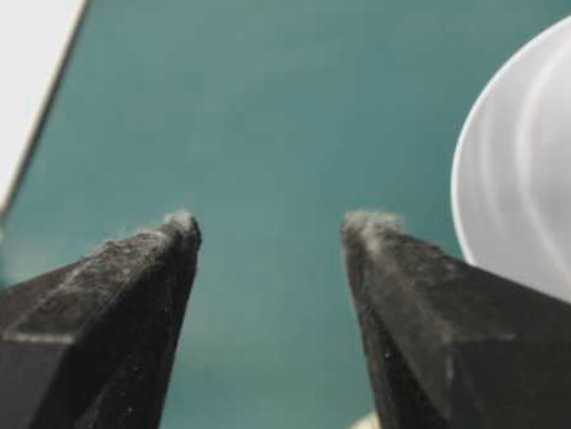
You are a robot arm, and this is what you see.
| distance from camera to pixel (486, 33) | 370 mm |
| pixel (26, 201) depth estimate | 420 mm |
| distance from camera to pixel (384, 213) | 340 mm |
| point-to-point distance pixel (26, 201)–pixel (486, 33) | 244 mm |
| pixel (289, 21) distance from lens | 421 mm |
